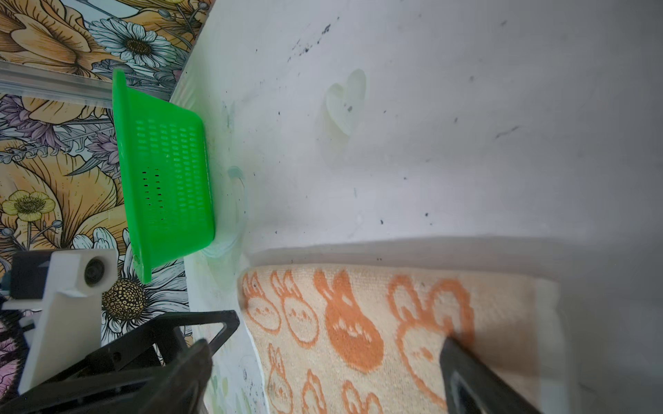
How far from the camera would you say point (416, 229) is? Roughly 11.7 centimeters
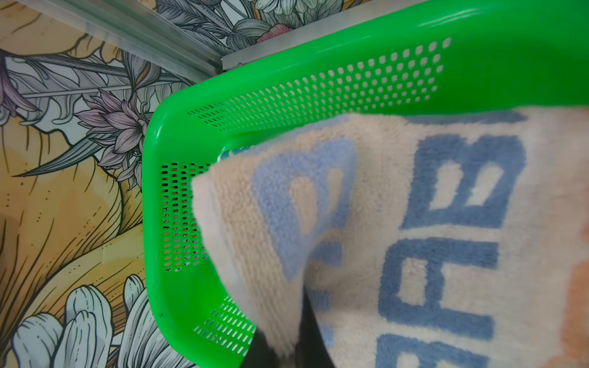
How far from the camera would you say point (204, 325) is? Roughly 23.9 centimeters
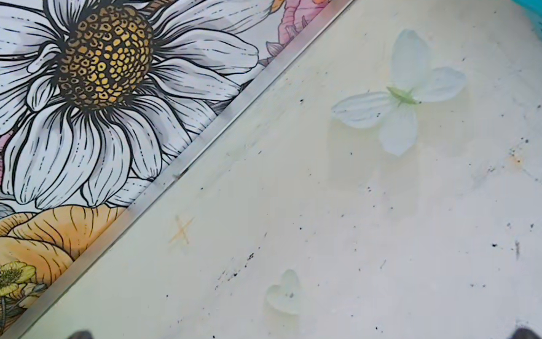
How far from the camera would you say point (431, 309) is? Roughly 29.8 centimeters
